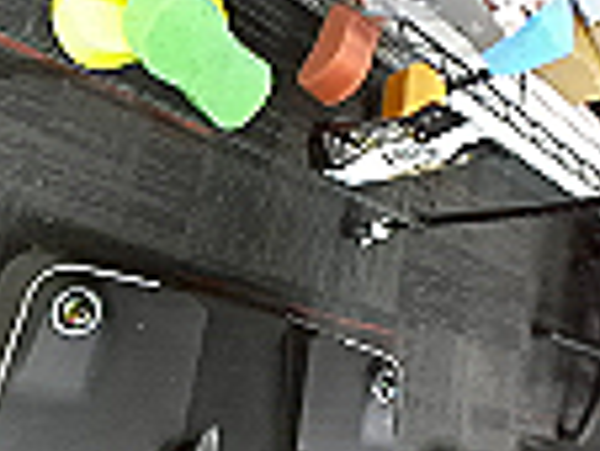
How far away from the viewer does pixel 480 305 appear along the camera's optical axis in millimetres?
1525

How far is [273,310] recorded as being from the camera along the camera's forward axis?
1.04 m

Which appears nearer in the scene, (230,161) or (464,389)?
(230,161)

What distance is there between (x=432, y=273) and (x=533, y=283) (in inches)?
22.37

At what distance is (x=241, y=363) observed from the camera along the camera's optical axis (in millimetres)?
712

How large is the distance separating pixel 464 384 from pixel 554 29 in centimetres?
120.7

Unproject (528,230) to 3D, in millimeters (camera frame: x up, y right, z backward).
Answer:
(-21, 812, -1739)

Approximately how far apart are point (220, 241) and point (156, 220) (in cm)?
14.3

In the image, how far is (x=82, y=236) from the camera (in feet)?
2.63

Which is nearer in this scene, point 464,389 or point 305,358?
point 305,358

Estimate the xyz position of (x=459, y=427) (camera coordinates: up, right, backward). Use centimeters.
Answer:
(-60.1, 47.3, -141.1)

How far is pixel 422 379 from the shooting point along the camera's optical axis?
4.355ft

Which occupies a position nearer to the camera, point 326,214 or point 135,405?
point 135,405

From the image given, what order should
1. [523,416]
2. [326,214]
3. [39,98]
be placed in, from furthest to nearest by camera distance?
[523,416]
[326,214]
[39,98]

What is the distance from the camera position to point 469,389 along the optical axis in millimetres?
1455

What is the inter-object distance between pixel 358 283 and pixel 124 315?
28.72 inches

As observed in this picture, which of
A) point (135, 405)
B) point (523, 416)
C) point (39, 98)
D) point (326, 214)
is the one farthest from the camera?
point (523, 416)

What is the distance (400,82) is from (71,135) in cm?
68.0

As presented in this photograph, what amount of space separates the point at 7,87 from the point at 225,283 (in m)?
0.52

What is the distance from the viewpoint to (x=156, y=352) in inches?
23.33

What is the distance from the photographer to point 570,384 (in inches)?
72.65

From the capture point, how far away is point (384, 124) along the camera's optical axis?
2.466 ft

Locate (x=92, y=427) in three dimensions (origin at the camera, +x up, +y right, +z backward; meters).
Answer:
(-0.232, -0.238, -0.525)
